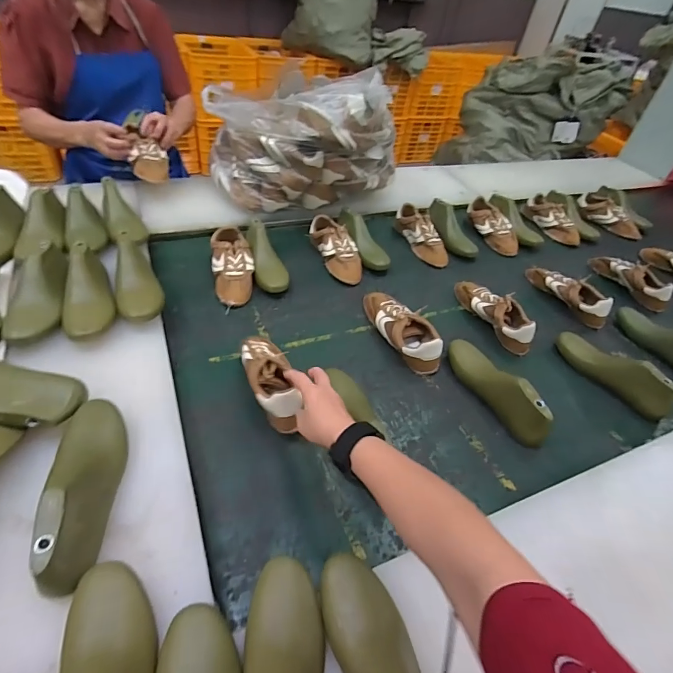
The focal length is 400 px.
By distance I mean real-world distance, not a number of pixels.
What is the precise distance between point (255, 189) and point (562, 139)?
148.3cm

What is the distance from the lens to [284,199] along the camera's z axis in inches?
40.62

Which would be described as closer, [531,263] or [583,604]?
[583,604]

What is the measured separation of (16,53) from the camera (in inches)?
39.77

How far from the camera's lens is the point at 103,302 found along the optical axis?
2.286 feet

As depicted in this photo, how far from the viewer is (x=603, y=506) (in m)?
0.56

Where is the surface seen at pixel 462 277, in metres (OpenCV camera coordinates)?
(0.326, -0.152, 1.035)

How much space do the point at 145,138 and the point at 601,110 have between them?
1.81 meters

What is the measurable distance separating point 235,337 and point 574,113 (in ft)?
5.72

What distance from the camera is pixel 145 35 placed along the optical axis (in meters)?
1.17

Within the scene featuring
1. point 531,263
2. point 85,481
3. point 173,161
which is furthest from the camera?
point 173,161

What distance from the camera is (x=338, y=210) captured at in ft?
3.64

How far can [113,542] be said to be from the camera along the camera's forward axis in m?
0.45

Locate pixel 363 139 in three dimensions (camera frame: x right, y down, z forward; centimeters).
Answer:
(6.6, -47.4, 96.2)

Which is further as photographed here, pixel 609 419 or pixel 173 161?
pixel 173 161

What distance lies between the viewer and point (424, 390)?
739 millimetres

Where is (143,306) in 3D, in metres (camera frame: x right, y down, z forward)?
(-0.341, -0.054, 0.704)

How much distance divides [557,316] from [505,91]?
4.257 ft

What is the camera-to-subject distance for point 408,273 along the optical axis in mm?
1017

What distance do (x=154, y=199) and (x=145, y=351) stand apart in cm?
57.7

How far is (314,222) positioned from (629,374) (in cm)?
75.8

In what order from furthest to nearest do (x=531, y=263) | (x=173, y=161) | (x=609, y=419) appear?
(x=173, y=161), (x=531, y=263), (x=609, y=419)

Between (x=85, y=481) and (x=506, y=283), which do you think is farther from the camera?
(x=506, y=283)
